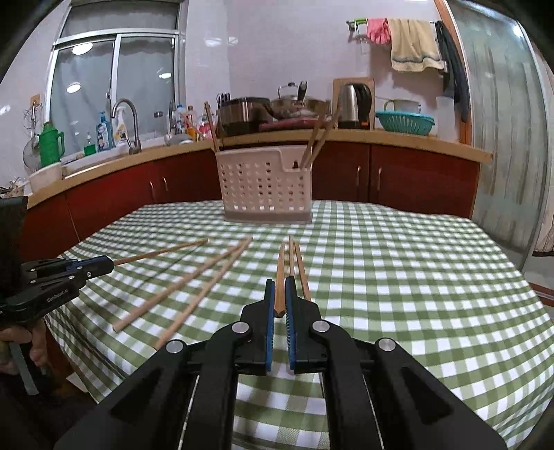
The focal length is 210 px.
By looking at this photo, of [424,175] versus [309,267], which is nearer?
[309,267]

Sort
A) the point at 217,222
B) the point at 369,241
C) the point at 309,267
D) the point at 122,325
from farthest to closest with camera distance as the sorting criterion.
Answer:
1. the point at 217,222
2. the point at 369,241
3. the point at 309,267
4. the point at 122,325

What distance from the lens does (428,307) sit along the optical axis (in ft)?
0.59

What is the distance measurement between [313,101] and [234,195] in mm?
749

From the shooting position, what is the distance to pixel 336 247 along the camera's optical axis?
318 mm

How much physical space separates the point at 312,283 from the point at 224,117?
1.11 metres

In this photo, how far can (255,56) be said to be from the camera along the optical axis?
1216 mm

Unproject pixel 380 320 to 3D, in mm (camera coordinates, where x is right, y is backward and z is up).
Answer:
(100, -180, -86)

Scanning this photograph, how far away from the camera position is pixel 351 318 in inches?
7.36

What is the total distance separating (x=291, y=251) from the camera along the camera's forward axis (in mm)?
308

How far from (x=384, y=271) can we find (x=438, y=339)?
0.12 meters

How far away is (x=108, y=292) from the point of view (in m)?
0.23

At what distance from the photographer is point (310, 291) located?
0.23 m

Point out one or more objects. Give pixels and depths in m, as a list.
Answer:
- kettle [355, 102]: 0.716 m
- sink tap [136, 128]: 0.932 m
- red-fronted kitchen counter [416, 173]: 0.528 m
- basket [267, 187]: 0.383 m

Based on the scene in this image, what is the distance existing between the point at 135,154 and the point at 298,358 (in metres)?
0.89

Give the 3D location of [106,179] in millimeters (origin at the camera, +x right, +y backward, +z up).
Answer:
(-633, -574, 201)

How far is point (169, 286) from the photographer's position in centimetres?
24.8

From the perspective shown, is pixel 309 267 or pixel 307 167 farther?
pixel 307 167
